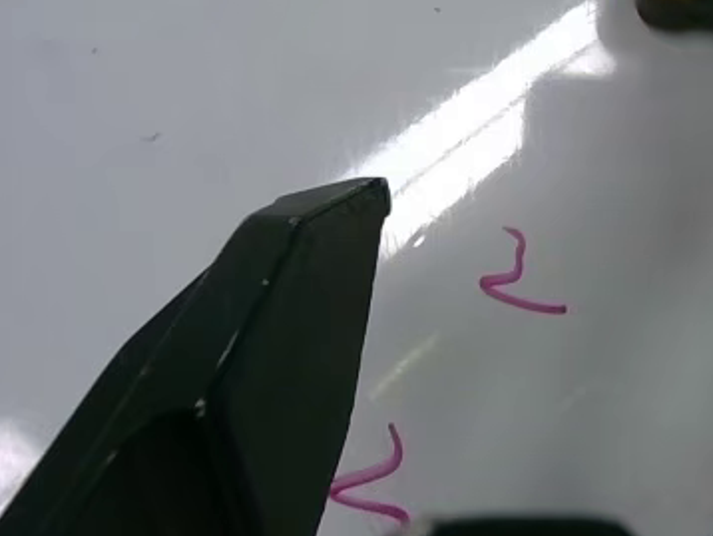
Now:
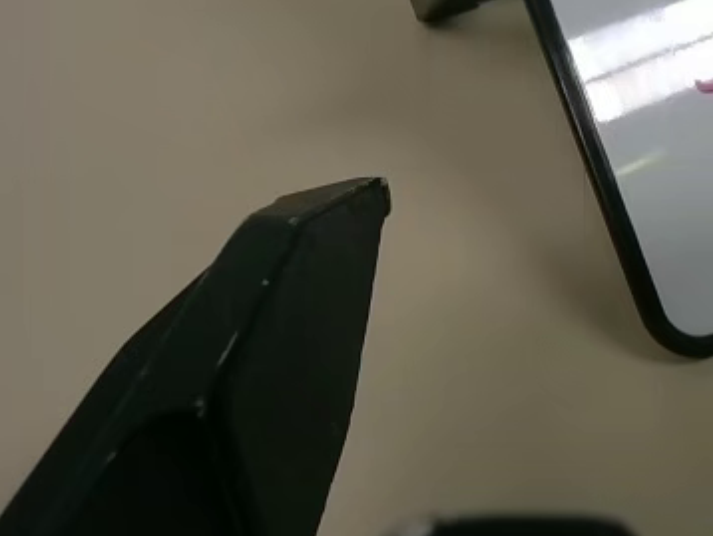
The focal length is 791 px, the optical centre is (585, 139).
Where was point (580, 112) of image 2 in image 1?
out of view
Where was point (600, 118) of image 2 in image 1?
out of view
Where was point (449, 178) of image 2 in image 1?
out of view
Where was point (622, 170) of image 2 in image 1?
out of view
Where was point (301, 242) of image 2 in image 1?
on the gripper
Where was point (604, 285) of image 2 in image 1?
out of view
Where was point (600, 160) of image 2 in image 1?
out of view
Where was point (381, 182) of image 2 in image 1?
on the gripper
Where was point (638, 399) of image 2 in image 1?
out of view
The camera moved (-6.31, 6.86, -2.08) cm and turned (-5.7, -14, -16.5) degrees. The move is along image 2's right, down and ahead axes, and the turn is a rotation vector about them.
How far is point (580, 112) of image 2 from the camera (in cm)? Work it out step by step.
In image 1: out of view, so can't triangulate
Depth by eye ≈ 18.3 cm
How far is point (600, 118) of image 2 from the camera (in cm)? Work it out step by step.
In image 1: out of view, so can't triangulate
Depth by eye ≈ 18.4 cm
